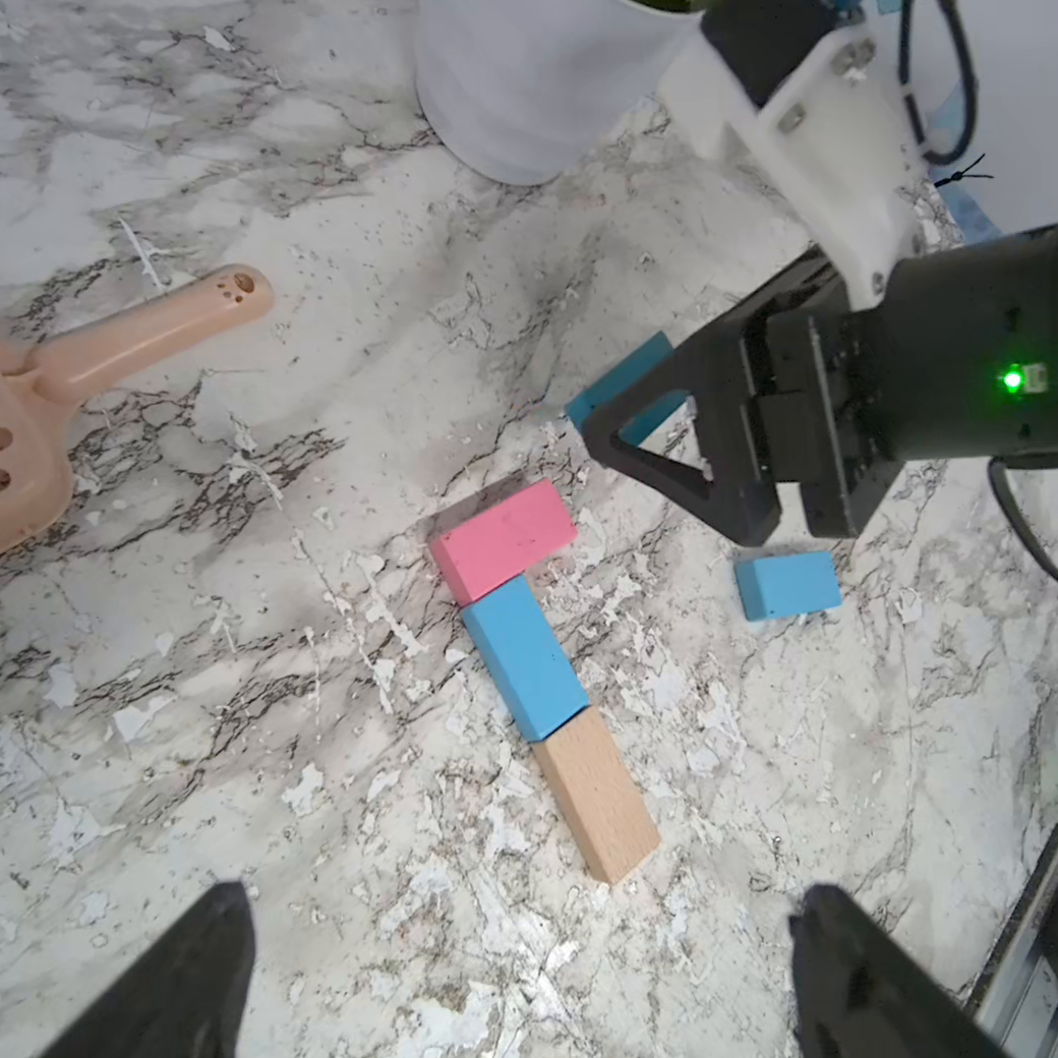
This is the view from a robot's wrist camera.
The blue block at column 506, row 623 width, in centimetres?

About 3.0 centimetres.

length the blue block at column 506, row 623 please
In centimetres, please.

About 5.8 centimetres.

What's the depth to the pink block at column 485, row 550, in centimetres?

About 28.4 centimetres.

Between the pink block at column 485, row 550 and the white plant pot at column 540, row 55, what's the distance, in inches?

About 7.6 inches.

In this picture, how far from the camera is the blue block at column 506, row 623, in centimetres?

About 27.8 centimetres.

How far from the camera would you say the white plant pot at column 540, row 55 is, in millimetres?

About 281 millimetres.

